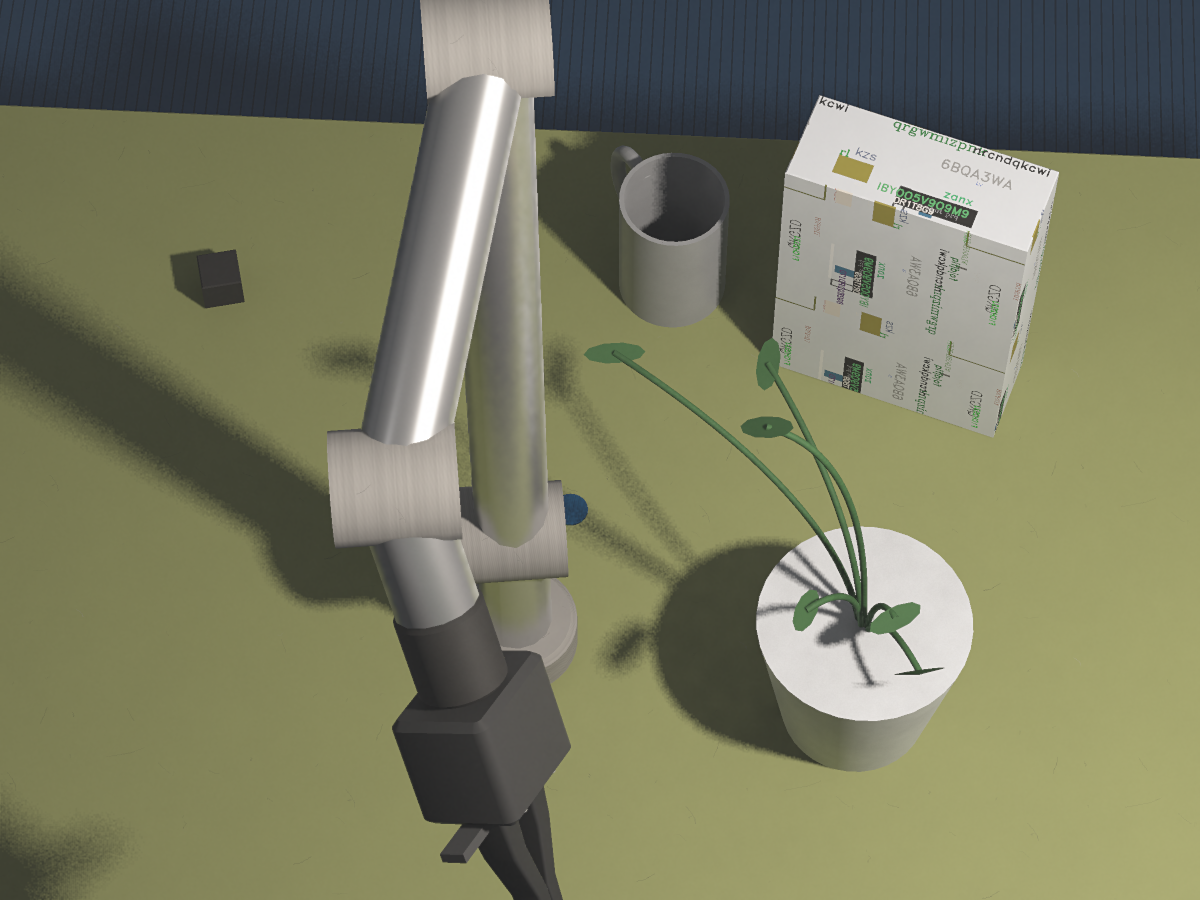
Input: Distance of point (1113, 786) from the lens? Report lengths in centimetres.
Output: 230
Input: the camera and point (993, 145) more than 150 centimetres apart?
Output: Yes
Input: How far is the coin located at (574, 509) from me, looking through this camera? Report lengths in centimetres.
Output: 239
Input: From where this photo was taken, how far away is the cube located at (220, 278)? Report lengths in centimetres.
Output: 245
